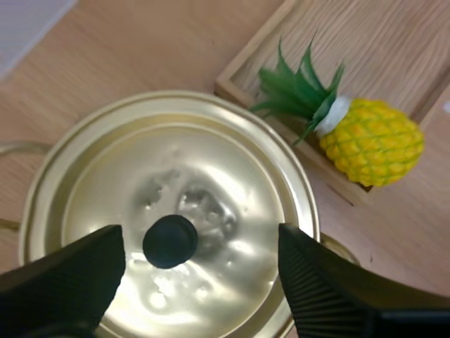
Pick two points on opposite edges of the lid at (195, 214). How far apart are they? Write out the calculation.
True size ≈ 16.8 cm
Edge pixels: (25, 212), (317, 216)
Apparent size = √((317 - 25)² + (216 - 212)²) = 292 px
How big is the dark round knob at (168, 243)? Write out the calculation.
True size ≈ 2.8 cm
Edge pixels: (150, 262), (190, 222)
Apparent size = √((190 - 150)² + (262 - 222)²) = 57 px
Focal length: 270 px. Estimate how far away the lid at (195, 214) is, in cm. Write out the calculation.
Depth = focal length × true size / apparent size = 270 × 16.8 / 292 = 15.5 cm
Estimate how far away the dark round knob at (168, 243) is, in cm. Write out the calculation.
Depth = focal length × true size / apparent size = 270 × 2.8 / 57 = 13.3 cm
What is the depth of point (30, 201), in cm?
15.2
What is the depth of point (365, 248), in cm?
24.1
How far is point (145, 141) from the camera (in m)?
0.17
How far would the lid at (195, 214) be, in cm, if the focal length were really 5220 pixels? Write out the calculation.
Depth = focal length × true size / apparent size = 5220 × 16.8 / 292 = 300.3 cm
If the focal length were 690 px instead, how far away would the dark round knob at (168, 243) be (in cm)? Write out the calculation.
Depth = focal length × true size / apparent size = 690 × 2.8 / 57 = 33.9 cm
